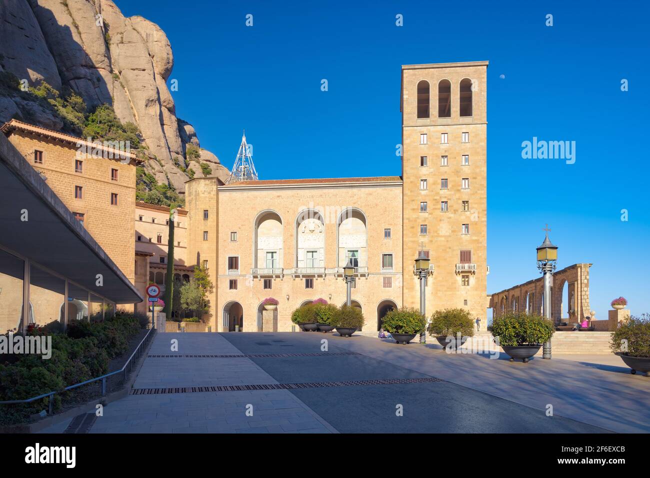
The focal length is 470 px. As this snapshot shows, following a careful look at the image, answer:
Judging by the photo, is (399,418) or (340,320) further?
(340,320)

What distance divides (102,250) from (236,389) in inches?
178

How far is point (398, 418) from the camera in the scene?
7.47m

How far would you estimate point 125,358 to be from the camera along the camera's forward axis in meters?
13.6

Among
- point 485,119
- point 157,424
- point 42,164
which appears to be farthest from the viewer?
point 485,119

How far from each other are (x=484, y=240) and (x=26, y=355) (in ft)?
155

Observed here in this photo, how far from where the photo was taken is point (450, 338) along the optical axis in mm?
19172

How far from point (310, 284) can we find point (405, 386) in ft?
138

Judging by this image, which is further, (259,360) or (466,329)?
(466,329)

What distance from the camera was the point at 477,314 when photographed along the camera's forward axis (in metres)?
48.5

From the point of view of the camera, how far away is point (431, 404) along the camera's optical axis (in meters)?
8.56

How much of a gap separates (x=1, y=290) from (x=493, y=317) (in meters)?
13.7

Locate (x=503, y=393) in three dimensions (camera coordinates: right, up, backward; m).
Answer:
(3.73, -3.22, -9.72)

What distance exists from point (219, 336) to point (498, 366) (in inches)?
666

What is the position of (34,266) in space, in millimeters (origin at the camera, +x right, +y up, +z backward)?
(-6330, -604, -10133)

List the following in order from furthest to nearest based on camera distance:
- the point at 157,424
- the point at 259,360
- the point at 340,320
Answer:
1. the point at 340,320
2. the point at 259,360
3. the point at 157,424

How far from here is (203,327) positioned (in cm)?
4944

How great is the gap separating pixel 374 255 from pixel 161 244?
88.5 feet

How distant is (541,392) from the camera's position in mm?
9891

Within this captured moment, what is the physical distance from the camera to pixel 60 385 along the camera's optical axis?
732cm

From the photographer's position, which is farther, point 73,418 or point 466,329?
point 466,329

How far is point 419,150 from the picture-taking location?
5219cm

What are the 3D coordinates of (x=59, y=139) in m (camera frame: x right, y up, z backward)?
(-22.04, 8.27, -38.59)
